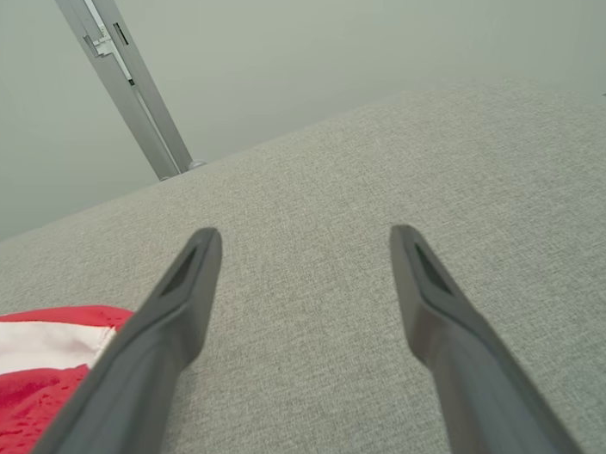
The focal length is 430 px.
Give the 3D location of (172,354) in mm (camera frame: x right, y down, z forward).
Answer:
(-24, 24, 78)

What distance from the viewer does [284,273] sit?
0.267 m

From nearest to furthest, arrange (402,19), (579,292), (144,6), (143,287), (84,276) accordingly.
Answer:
(579,292) < (143,287) < (84,276) < (144,6) < (402,19)

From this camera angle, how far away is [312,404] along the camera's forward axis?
198 mm

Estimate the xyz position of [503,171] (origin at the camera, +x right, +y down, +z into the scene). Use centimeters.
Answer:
(13.8, -3.8, 29.2)

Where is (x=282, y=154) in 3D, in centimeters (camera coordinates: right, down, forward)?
(-1.9, -7.1, 41.1)

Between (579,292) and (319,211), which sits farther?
(319,211)

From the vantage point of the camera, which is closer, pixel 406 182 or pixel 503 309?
pixel 503 309

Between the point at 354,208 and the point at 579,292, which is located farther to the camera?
the point at 354,208

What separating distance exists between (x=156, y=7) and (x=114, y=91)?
15.5 centimetres

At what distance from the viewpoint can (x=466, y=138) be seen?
339mm

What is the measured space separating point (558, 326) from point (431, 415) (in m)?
0.072

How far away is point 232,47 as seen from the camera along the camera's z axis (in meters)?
0.693

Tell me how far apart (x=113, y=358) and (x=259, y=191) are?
29.0 centimetres

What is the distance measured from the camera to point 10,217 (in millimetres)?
760

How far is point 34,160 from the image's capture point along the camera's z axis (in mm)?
715

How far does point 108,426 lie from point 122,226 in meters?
0.349

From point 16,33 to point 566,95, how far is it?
0.732 metres

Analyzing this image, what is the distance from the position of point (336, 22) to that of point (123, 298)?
0.602 meters

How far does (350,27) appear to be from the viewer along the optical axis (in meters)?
0.713

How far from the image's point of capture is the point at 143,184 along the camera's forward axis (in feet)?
2.570

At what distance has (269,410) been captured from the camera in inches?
7.90

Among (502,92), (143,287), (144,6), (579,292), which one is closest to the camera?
(579,292)
